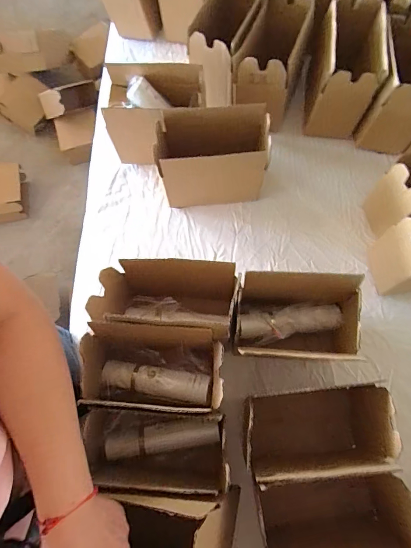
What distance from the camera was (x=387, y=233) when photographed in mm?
576

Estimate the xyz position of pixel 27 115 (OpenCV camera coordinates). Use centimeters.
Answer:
(-76.1, -67.7, 149.8)

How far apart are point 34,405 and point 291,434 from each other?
0.386 metres

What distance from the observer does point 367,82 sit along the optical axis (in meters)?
0.603

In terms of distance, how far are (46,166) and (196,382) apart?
1.308 m

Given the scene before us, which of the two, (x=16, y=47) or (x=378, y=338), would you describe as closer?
(x=378, y=338)

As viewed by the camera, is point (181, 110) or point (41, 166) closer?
point (181, 110)

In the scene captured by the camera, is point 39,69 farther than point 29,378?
Yes

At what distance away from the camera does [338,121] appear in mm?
698

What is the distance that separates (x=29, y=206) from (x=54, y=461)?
53.29 inches

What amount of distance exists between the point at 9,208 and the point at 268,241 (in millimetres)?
1203

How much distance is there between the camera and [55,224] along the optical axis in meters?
1.449

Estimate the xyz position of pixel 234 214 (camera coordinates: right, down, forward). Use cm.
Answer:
(6.0, -12.2, 70.0)

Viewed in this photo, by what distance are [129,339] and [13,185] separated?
1230 mm

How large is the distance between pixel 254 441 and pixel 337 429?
5.14 inches

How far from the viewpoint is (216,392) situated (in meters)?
0.464

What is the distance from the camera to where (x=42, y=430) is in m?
0.333

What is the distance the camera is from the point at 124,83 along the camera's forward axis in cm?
64.6

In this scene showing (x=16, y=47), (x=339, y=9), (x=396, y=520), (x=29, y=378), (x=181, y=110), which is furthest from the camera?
(x=16, y=47)

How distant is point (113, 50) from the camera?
91.2 cm

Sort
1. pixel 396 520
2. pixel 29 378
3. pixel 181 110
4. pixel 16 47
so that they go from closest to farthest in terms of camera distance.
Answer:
1. pixel 29 378
2. pixel 396 520
3. pixel 181 110
4. pixel 16 47

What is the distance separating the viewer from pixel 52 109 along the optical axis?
1.410 meters

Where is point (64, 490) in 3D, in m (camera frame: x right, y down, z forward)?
(-0.129, 0.200, 0.323)
